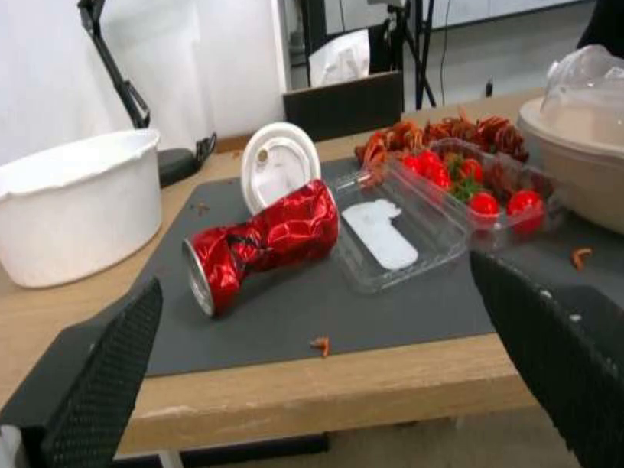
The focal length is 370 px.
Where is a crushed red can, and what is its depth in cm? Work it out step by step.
Location: (294, 231)
Edges: (189, 283), (336, 209)
Size in pixels = sqrt((336 - 189)^2 + (283 - 209)^2) = 165 px
Physical size: about 13.6 cm
Distance = focal length * physical size / size in pixels = 370 * 13.6 / 165 = 30.5 cm
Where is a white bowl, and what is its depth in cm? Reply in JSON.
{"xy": [62, 212], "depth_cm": 37.7}
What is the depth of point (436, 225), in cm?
34.4
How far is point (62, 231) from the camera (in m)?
0.39
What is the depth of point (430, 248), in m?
0.33
